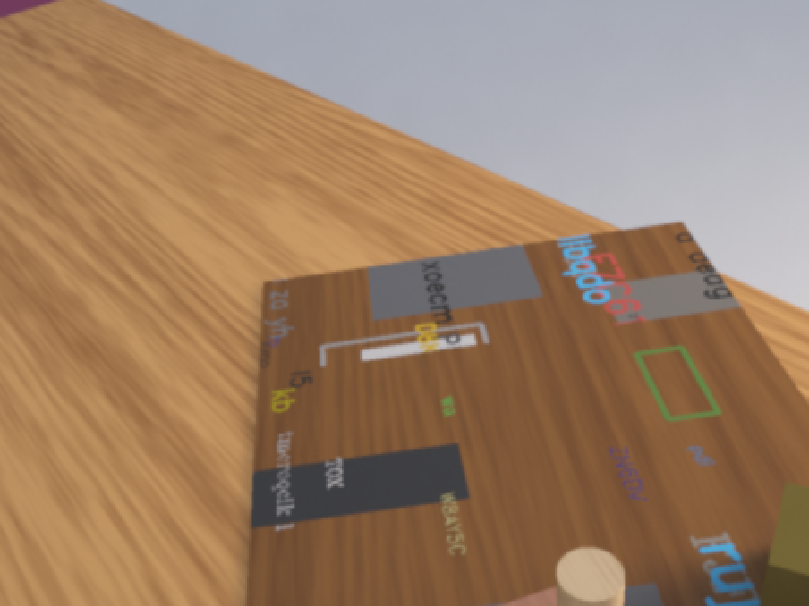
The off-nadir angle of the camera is 55 deg.
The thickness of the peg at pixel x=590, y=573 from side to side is 0.021 m.
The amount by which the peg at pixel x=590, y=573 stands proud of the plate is 0.046 m.
